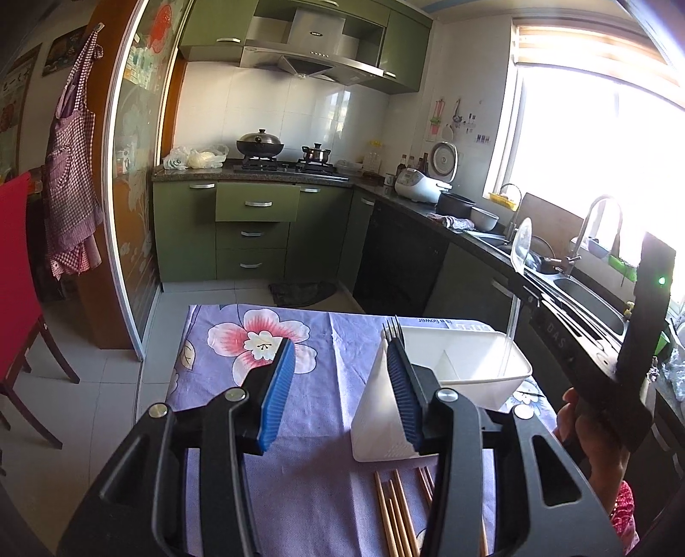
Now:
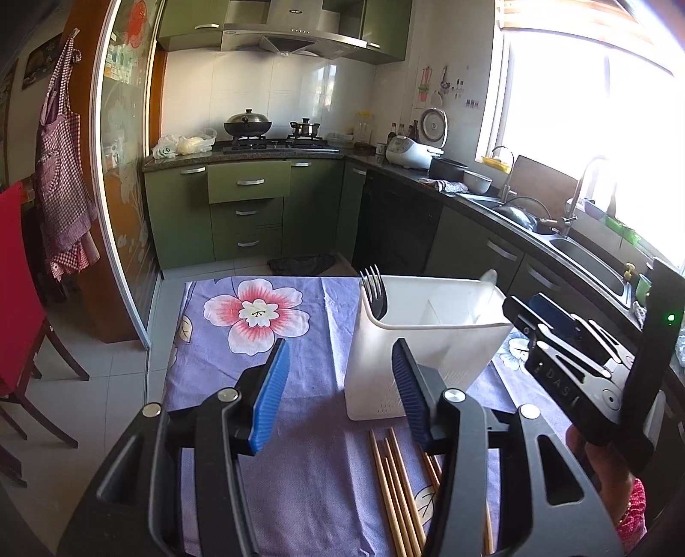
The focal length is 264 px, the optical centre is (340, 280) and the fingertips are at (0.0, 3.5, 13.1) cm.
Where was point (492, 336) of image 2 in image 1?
[503, 387]
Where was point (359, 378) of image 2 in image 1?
[367, 420]
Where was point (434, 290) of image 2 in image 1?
[451, 340]
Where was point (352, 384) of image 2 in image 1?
[360, 427]
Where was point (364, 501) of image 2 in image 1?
[367, 540]
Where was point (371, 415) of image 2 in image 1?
[377, 458]
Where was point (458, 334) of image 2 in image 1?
[473, 387]
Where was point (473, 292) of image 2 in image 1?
[489, 343]
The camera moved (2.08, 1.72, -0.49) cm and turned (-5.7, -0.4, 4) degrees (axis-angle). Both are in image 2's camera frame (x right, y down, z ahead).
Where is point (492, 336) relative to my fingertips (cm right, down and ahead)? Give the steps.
Same point in image 1: (503, 387)
Lens distortion: too large to triangulate
Depth by eye ≈ 19.5 cm
Right of the camera ≈ 13.0 cm
Down from the camera ≈ 4.8 cm
Offset = (right, down, depth) − fingertips = (13.0, 4.8, 19.5) − (0.0, 3.5, 13.1) = (13.0, 1.3, 6.4) cm
Between the fingers? no
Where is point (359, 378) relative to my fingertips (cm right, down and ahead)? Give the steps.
Same point in image 1: (367, 420)
Lens distortion: too large to triangulate
Depth by eye ≈ 21.9 cm
Right of the camera ≈ 1.7 cm
Down from the camera ≈ 8.5 cm
Offset = (right, down, depth) − fingertips = (1.7, 8.5, 21.9) − (0.0, 3.5, 13.1) = (1.7, 5.0, 8.8) cm
Between the fingers? no
